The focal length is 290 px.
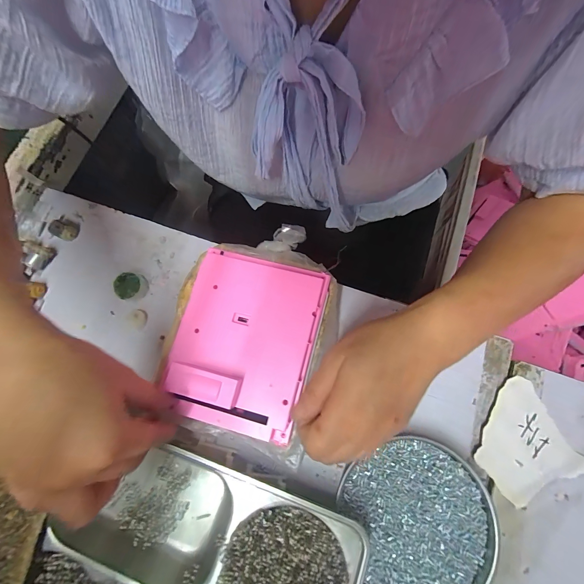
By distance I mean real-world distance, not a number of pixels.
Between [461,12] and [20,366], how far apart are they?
0.308 m

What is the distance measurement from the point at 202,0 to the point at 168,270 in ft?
0.813

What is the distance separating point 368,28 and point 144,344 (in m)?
0.338

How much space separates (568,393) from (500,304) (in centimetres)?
16.2

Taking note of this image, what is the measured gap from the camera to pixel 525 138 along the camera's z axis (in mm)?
213

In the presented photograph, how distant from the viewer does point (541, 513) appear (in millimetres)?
257

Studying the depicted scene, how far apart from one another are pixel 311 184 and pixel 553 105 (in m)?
0.184

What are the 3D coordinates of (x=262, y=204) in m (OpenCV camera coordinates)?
(-0.041, -0.124, 0.410)

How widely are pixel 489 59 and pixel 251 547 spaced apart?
15.30 inches

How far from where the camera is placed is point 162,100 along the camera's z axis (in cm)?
22.3

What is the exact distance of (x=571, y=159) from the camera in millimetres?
200

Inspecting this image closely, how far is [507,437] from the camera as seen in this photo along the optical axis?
0.274m

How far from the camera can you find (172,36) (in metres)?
0.185

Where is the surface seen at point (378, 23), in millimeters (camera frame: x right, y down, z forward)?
(50, -156, 168)

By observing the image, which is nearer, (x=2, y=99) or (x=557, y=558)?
(x=2, y=99)

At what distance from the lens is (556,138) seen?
20.0cm

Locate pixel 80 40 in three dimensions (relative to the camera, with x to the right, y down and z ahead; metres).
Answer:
(-0.150, -0.178, 0.209)

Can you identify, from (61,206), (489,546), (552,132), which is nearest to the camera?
(552,132)

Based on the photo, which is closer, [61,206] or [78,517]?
[78,517]

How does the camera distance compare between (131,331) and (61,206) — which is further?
(61,206)

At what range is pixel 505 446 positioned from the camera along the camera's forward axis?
271mm

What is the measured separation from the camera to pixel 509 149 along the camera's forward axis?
0.224 metres

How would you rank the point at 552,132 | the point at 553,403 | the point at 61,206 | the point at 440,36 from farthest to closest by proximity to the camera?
the point at 61,206 → the point at 553,403 → the point at 552,132 → the point at 440,36
